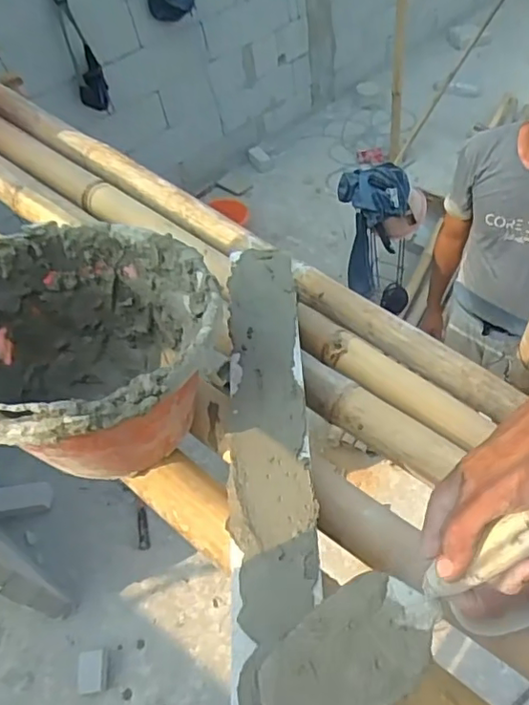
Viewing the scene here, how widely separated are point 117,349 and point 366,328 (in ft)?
0.98

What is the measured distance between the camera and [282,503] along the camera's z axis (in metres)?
0.52

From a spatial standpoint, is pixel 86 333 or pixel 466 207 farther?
pixel 466 207

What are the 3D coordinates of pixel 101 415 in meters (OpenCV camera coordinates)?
(-0.116, 0.052, 0.487)

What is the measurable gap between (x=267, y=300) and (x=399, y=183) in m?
2.02

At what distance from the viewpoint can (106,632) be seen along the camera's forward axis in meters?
2.25

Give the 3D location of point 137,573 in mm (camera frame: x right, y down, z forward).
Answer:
(-460, 889, 2403)

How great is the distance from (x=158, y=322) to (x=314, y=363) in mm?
183

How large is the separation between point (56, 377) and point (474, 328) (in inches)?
56.63

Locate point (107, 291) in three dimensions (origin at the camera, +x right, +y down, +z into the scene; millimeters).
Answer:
(-150, -59, 671)

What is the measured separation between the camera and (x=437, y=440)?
62.2cm

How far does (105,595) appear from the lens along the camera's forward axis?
234.4cm

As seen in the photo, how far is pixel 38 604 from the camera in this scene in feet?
6.69

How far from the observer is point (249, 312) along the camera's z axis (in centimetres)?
68.2

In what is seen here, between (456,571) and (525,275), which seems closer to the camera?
(456,571)

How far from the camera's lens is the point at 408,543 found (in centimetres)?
55.4

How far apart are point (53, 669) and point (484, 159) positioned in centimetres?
222.4

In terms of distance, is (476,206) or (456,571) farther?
(476,206)

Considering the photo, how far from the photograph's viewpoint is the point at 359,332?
76.5 cm

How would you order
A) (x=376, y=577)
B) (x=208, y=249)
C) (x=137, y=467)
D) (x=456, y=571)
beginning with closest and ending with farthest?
(x=456, y=571) < (x=376, y=577) < (x=137, y=467) < (x=208, y=249)

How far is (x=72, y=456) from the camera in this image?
0.57 meters

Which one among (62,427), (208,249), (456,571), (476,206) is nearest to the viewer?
(456,571)

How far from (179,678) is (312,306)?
6.017 feet
